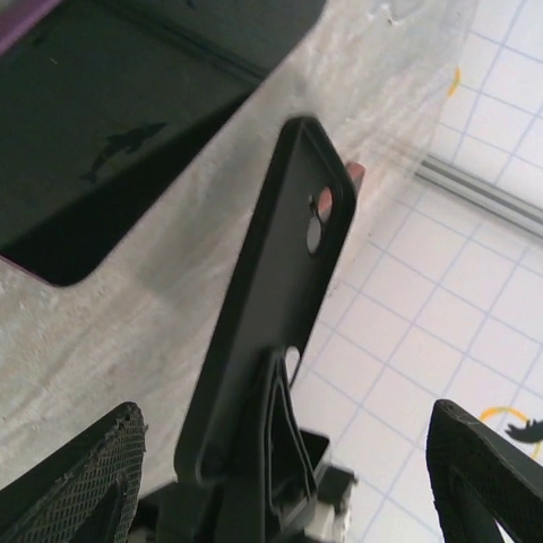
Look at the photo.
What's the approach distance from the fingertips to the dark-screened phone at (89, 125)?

47 mm

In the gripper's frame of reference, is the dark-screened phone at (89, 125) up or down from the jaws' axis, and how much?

Up by 55 mm

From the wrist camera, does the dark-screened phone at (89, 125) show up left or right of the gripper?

Left

